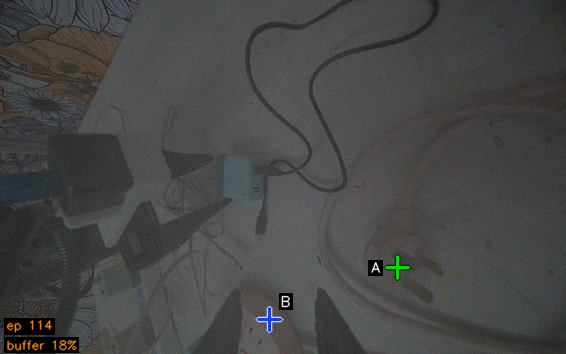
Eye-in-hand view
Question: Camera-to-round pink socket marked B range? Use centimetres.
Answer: Roughly 18.7 centimeters.

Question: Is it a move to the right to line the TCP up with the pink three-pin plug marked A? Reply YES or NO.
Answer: YES.

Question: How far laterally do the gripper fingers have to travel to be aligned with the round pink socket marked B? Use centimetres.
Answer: Left by 0.6 centimeters.

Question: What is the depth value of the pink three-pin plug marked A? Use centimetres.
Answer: Roughly 11.9 centimeters.

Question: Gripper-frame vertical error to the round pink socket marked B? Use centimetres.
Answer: Down by 10.1 centimeters.

